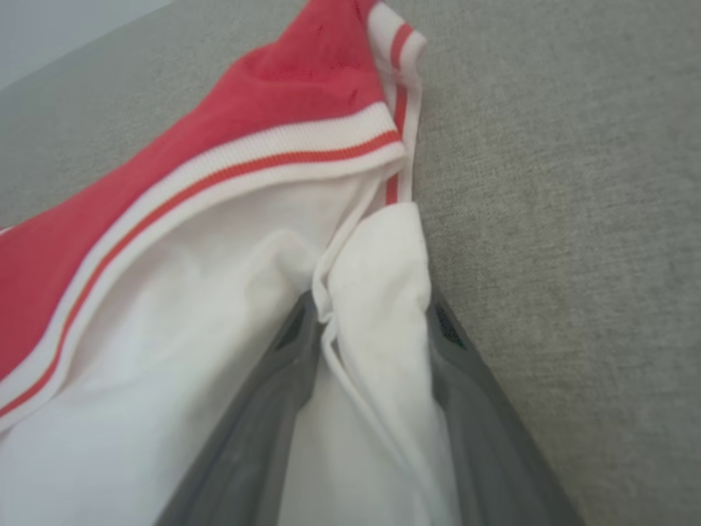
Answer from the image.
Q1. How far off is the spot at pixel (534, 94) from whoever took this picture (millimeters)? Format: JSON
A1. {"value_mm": 96}

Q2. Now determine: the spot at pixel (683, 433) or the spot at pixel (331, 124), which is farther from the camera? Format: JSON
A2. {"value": "spot at pixel (331, 124)"}

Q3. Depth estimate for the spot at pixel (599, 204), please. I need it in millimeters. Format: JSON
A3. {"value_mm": 79}

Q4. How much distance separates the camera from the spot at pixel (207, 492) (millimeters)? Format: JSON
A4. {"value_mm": 58}

